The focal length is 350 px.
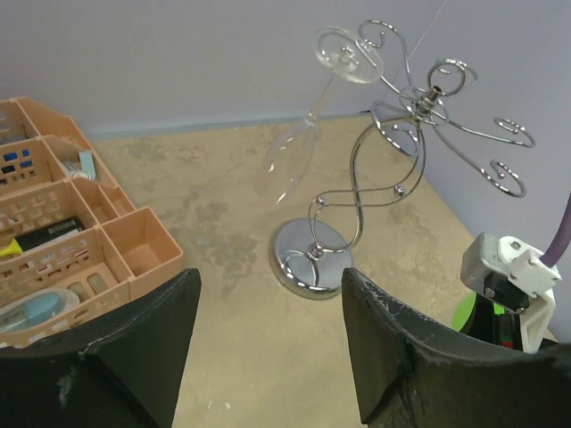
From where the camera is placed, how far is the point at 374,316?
0.095 metres

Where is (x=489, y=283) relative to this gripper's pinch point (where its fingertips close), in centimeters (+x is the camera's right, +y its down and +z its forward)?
(14.0, 1.9, 8.0)

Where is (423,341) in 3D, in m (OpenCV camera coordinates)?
(0.028, 0.026, 0.072)

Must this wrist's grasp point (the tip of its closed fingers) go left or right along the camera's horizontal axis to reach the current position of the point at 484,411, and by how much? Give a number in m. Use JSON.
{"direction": "right", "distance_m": 0.036}

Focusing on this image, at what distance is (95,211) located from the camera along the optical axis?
47.0cm

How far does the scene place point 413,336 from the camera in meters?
0.077

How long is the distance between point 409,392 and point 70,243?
42.8 cm

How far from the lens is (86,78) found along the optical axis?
527 mm

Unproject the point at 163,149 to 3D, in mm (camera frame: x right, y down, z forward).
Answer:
(-228, -122, 626)

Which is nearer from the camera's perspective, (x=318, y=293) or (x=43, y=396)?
(x=43, y=396)

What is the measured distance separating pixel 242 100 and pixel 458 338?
707mm

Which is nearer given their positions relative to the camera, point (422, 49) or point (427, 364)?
point (427, 364)

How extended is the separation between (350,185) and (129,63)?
461 mm

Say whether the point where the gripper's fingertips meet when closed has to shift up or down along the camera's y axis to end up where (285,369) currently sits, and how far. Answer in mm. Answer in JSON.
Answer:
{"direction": "down", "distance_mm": 182}

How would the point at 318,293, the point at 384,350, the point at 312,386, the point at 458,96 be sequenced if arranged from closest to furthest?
the point at 384,350, the point at 312,386, the point at 318,293, the point at 458,96

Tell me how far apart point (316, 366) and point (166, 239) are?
0.270 m

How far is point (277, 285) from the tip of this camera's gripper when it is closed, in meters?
0.401

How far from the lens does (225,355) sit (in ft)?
1.491

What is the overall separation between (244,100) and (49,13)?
34.9cm

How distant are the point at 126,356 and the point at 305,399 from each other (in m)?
0.435

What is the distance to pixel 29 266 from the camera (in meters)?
0.381

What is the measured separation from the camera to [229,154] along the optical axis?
0.673m

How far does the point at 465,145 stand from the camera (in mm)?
789

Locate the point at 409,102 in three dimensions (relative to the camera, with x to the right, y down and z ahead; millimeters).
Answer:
(121, -116, 350)

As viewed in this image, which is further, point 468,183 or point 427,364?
point 468,183

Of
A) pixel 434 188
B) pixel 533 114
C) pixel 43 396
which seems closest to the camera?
pixel 43 396

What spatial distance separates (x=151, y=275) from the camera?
40.2 cm
